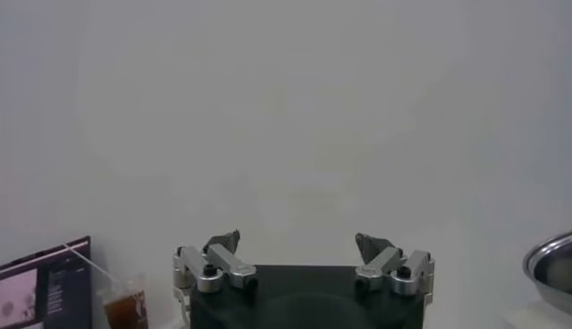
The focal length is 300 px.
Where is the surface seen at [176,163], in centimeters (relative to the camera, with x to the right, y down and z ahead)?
(-25.7, -1.5, 69.2)

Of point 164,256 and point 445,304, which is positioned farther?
point 164,256

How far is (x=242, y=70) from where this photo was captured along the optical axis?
663 mm

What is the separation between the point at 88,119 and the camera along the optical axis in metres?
0.721

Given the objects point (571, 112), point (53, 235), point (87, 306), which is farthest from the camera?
point (53, 235)

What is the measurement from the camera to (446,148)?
0.607m

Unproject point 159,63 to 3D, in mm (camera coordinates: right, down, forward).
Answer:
(-297, -247, 688)

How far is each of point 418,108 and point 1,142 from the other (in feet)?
3.379

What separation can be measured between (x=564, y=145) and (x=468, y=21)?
0.311 meters

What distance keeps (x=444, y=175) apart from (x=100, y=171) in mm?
793

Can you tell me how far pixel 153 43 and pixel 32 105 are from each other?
0.361 meters

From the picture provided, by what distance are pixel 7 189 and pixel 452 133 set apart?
1.086 meters

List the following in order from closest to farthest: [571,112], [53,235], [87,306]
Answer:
[571,112] → [87,306] → [53,235]

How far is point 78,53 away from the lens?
713 millimetres

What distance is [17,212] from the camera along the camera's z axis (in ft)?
2.477

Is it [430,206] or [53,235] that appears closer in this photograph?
[430,206]

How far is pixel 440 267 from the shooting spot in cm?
60.1

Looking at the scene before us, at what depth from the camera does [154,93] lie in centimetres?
69.3

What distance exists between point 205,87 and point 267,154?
21.2 cm

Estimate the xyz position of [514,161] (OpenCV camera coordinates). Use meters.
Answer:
(0.459, -0.016, 0.587)

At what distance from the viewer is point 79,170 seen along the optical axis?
72.9cm

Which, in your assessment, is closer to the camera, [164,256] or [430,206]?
[430,206]

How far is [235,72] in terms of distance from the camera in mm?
665
